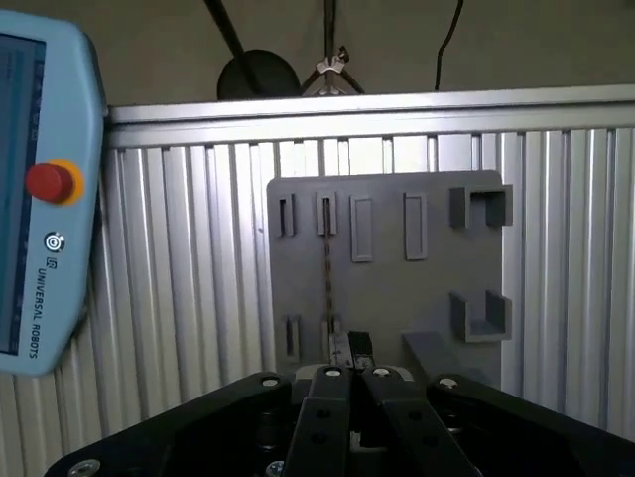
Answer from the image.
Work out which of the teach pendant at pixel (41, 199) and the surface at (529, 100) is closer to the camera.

The teach pendant at pixel (41, 199)

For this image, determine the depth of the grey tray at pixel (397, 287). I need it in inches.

13.8in

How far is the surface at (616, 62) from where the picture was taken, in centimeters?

109.8cm

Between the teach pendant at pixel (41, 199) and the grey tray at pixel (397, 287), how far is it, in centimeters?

29.6cm

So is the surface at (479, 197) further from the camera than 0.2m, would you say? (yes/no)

Yes

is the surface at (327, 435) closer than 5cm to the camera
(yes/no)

No

